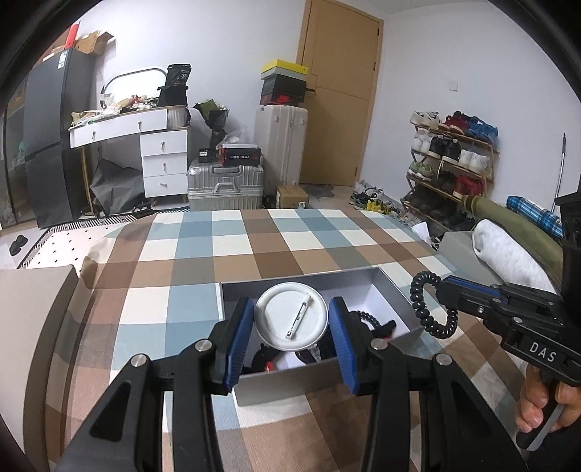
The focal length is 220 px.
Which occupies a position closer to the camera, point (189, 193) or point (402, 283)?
point (402, 283)

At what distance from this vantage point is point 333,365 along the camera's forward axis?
14.9 centimetres

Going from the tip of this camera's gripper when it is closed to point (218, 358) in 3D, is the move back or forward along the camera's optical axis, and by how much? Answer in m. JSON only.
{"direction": "back", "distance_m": 0.058}

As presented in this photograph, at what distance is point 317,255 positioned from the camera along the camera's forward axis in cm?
37.4

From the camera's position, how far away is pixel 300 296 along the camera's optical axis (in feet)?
0.427

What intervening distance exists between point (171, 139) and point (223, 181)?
0.499m

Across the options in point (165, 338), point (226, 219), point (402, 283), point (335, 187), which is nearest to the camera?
point (165, 338)

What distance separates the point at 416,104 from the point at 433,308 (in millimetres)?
1974

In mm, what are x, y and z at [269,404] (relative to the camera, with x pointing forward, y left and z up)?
(161, 18, -137)

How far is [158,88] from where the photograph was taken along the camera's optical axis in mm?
1004

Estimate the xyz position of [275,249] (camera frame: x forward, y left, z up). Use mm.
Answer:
(375, 25, -3)

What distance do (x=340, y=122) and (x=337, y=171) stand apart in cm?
53.3

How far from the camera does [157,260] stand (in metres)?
0.302

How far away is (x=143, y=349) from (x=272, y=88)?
167.5 centimetres

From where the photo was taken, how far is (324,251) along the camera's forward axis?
15.36 inches

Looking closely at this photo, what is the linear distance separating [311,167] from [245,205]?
3.452 ft

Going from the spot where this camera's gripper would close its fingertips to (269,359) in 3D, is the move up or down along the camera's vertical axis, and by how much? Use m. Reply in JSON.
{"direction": "down", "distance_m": 0.070}

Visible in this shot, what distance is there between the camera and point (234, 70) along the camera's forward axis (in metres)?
1.362

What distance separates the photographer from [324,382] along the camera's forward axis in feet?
0.545

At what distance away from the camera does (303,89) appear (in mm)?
1358

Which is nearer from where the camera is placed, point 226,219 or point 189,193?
point 226,219

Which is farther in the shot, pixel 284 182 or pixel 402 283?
pixel 284 182

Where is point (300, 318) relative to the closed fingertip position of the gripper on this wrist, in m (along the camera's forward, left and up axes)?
(-0.010, -0.005, -0.004)

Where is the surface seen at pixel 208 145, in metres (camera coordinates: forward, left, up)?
(1.667, 0.695, 0.872)

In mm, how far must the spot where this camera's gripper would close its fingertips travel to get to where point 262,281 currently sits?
83

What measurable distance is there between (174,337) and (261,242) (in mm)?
225

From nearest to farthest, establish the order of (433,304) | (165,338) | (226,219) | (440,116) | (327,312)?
(327,312) < (165,338) < (433,304) < (226,219) < (440,116)
